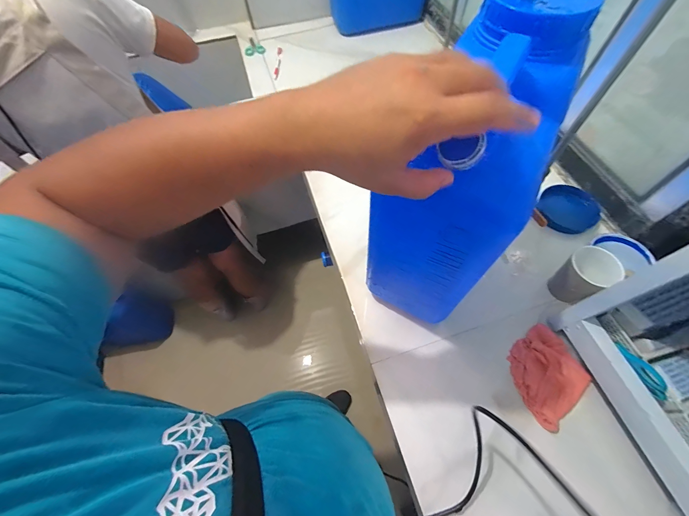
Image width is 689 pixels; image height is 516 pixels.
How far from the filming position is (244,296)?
134.3 centimetres

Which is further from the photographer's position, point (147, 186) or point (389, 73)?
point (147, 186)

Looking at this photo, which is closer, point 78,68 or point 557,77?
point 557,77

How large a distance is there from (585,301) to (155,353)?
160.2cm

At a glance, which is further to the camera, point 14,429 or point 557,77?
point 557,77

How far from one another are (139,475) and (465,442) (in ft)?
1.602

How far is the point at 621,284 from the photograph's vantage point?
1.329ft

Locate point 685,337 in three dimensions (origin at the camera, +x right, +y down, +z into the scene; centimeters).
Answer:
(52.5, 12.2, 45.6)

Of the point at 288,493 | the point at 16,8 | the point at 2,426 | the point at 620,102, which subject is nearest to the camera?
the point at 2,426

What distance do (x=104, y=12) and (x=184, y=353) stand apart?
1.283 meters

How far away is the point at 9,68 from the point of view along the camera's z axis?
1.622 feet

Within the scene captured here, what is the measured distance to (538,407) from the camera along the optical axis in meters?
0.494

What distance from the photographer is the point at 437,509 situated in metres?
0.443

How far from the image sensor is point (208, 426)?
0.274m

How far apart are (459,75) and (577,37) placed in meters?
0.260

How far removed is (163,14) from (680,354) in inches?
68.45

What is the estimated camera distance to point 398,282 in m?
0.479

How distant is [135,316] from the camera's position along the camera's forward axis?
4.264 feet

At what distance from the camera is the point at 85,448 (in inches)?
6.99

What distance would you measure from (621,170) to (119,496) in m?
0.891

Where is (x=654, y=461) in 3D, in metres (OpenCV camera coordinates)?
(0.416, 0.273, 0.398)

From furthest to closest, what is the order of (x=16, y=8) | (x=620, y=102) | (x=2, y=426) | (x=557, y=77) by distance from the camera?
(x=620, y=102) > (x=16, y=8) > (x=557, y=77) > (x=2, y=426)

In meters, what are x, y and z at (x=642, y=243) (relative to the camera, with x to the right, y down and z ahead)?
(0.603, -0.030, 0.600)
